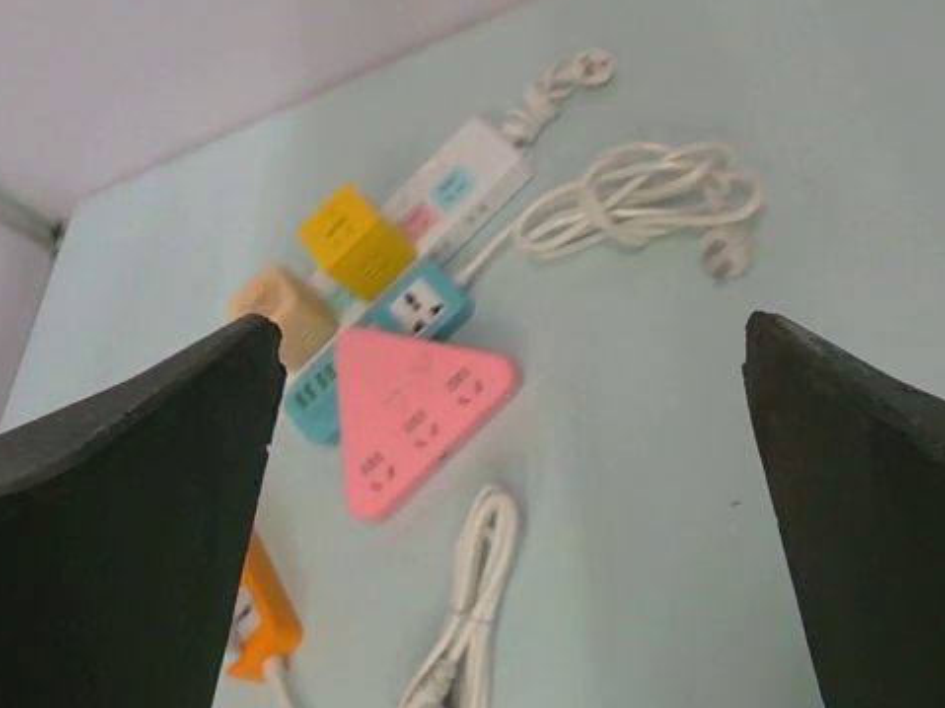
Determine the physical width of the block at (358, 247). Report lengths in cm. 8 cm
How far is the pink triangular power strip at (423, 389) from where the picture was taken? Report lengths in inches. 23 in
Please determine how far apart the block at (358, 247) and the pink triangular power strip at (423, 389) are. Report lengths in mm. 122 mm
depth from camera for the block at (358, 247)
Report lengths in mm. 638 mm
